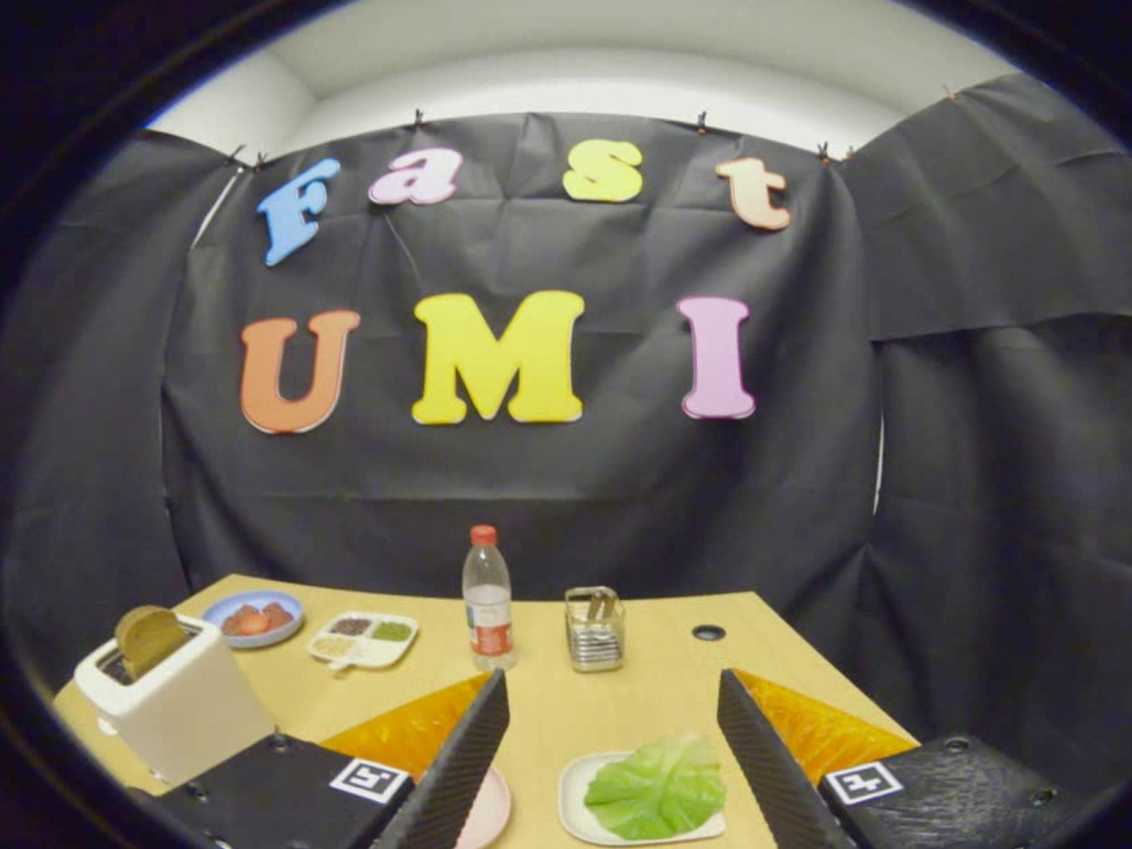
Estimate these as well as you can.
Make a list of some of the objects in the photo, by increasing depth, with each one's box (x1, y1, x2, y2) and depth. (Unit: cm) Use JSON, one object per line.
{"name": "white divided tray", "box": [307, 612, 419, 671], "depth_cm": 48.9}
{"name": "plastic bottle", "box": [463, 525, 516, 671], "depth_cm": 51.0}
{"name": "yellow letter", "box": [563, 139, 644, 203], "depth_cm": 80.0}
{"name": "orange letter", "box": [716, 158, 790, 231], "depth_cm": 83.3}
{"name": "yellow letter", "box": [412, 291, 584, 424], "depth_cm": 86.1}

